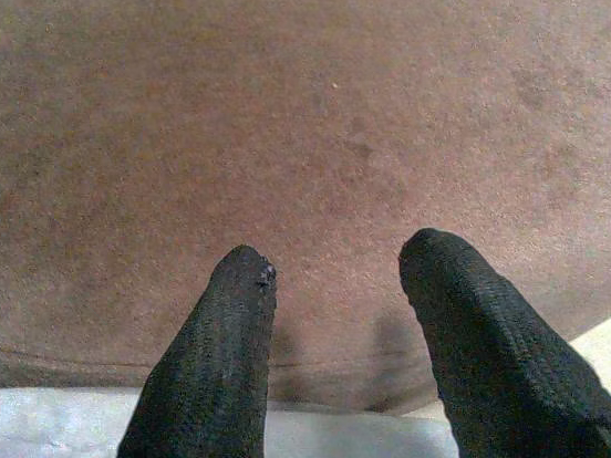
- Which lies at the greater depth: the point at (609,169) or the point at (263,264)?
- It's the point at (609,169).
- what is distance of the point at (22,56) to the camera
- 24.3 centimeters from the camera.
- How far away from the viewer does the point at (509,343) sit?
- Roughly 6.4 centimeters.
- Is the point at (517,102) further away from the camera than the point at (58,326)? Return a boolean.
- True
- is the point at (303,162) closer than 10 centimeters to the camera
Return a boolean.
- False
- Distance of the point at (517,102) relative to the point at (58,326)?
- Estimated: 26.5 centimeters.
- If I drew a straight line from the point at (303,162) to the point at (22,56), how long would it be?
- It's about 16.5 centimeters.
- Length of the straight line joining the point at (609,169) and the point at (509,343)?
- Somewhere around 22.5 centimeters.
